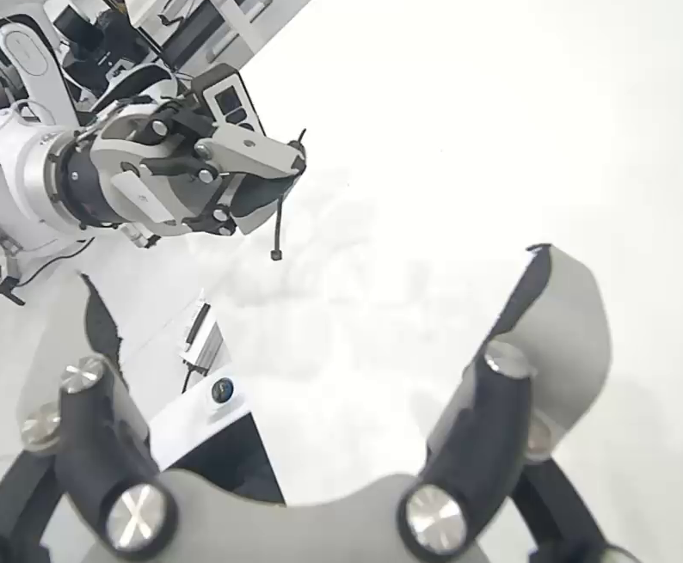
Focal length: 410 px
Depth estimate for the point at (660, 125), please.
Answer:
It's roughly 27.4 centimeters from the lens.
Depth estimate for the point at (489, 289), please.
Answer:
It's roughly 28.6 centimeters from the lens.
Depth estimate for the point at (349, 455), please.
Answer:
It's roughly 28.5 centimeters from the lens.
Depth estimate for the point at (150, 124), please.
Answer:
It's roughly 18.5 centimeters from the lens.
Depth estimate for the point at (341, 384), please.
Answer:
It's roughly 30.7 centimeters from the lens.
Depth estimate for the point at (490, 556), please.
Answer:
It's roughly 23.4 centimeters from the lens.
